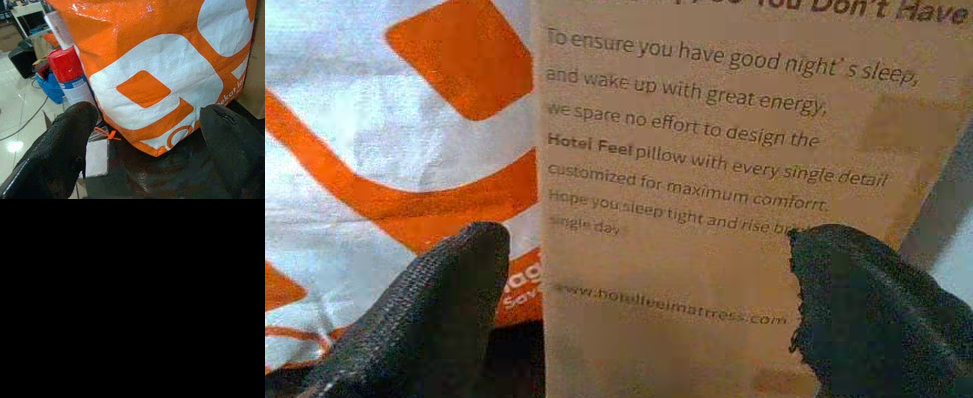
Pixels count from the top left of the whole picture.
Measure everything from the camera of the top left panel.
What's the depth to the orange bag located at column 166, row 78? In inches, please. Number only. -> 9.1
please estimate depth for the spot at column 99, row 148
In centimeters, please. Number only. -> 36.2
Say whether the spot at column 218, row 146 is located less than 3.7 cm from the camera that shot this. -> No
